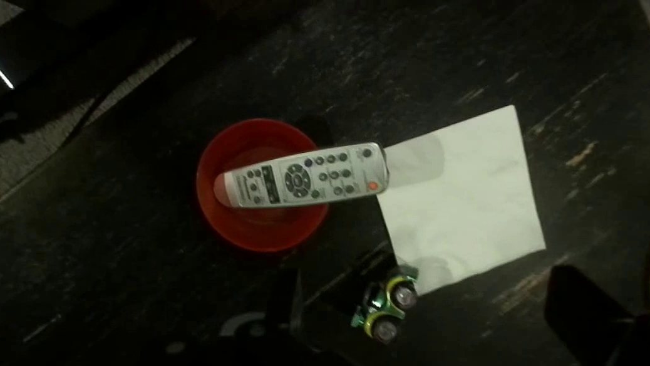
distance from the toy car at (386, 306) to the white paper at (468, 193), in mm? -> Approx. 153 mm.
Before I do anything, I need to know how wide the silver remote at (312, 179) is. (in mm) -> Approx. 46 mm.
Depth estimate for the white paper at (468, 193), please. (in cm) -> Approx. 49.6 cm.
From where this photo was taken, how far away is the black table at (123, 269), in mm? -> Approx. 461 mm.
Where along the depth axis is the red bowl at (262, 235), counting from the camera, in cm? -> Approx. 44.5 cm.
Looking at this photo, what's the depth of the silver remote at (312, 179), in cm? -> Approx. 40.4 cm.
